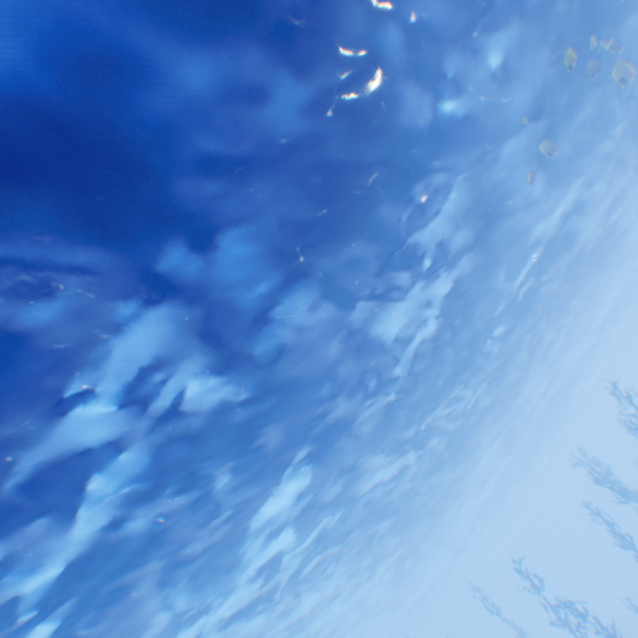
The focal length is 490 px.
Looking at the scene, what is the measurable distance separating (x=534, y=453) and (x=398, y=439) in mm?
39003

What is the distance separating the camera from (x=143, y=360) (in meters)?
8.78

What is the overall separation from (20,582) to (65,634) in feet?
10.1

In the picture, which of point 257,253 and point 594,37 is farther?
point 594,37

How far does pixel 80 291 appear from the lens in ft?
23.6

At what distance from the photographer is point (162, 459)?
10.8 m

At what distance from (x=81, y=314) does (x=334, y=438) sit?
10408mm

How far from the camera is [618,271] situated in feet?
104

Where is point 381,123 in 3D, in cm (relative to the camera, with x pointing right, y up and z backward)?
(123, 386, -939)

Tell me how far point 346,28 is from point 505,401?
2675 cm

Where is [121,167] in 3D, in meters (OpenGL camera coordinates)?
(-2.68, 2.07, -6.55)

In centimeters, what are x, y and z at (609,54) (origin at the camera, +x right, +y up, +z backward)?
(867, 791, -1414)

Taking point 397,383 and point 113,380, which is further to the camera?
point 397,383

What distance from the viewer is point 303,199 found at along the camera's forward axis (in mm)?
9158

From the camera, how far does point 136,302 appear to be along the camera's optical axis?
7.98m

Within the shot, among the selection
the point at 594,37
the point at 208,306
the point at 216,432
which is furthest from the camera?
the point at 594,37

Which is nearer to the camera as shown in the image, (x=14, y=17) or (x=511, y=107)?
(x=14, y=17)

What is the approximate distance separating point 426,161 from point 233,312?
5.61 meters

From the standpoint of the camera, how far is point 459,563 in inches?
2426

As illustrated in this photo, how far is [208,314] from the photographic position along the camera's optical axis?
30.2 feet

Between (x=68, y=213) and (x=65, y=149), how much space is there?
866mm

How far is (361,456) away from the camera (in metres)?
18.8

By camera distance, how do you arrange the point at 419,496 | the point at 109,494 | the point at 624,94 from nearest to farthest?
1. the point at 109,494
2. the point at 624,94
3. the point at 419,496
